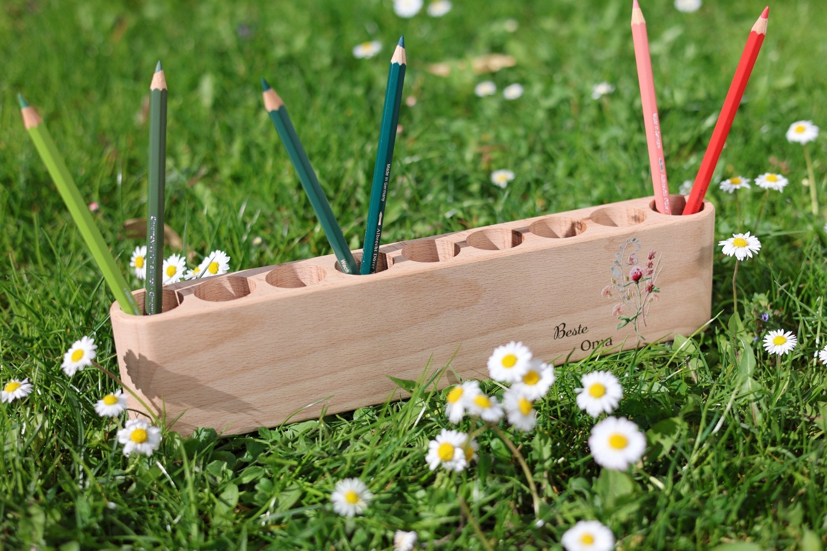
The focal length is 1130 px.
the white daisy flower at pixel 616,443 physical width	2.6 cm
the red colored pencil at pixel 728,113 physical width	0.8 cm
the colored pencil at pixel 157,192–the white daisy flower at pixel 616,443 distance	25.6 cm
